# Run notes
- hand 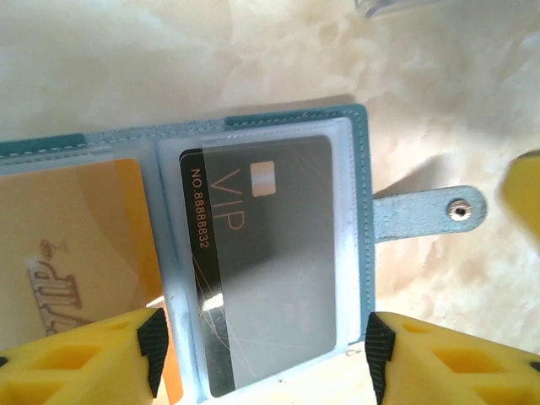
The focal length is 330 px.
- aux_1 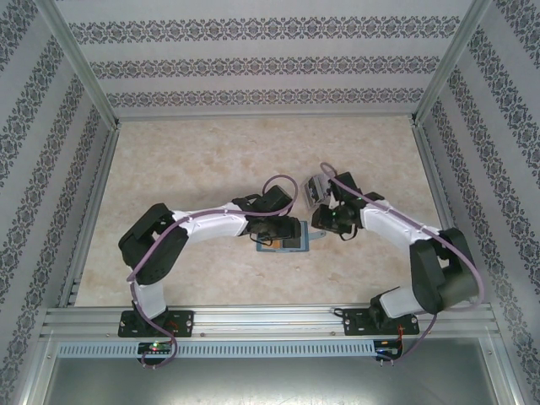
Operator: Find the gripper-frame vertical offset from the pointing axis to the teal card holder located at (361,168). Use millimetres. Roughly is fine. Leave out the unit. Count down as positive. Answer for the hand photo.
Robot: -27
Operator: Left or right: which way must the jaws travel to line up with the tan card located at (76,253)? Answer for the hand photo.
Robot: left
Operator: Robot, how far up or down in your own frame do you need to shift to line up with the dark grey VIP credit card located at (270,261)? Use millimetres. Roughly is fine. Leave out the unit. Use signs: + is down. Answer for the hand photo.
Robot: -3
